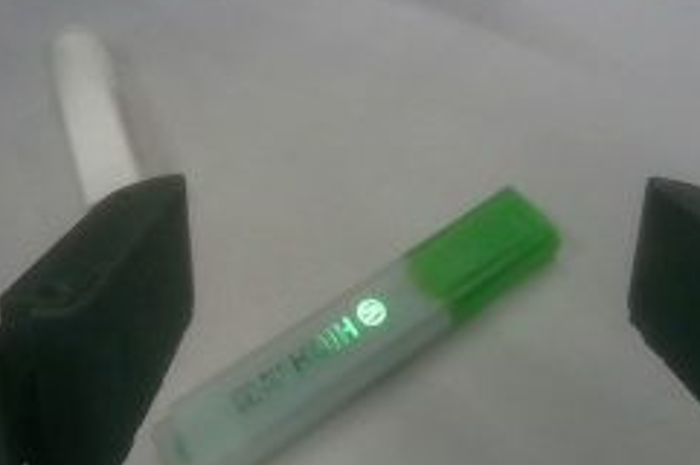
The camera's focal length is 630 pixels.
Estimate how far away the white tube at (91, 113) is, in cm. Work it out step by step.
True size ≈ 2.0 cm
Edges: (65, 121), (121, 106)
Size in the image = sqrt((121 - 65)^2 + (121 - 106)^2) = 58 px
Distance from the camera = focal length * true size / size in the image = 630 * 2.0 / 58 = 21.7 cm
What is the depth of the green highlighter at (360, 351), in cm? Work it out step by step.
True size ≈ 2.3 cm
Edges: (328, 306), (380, 379)
Size in the image = sqrt((380 - 328)^2 + (379 - 306)^2) = 90 px
Distance from the camera = focal length * true size / size in the image = 630 * 2.3 / 90 = 16.1 cm
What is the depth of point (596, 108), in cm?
21.6
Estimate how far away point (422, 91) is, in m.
0.23
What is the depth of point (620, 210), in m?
0.19
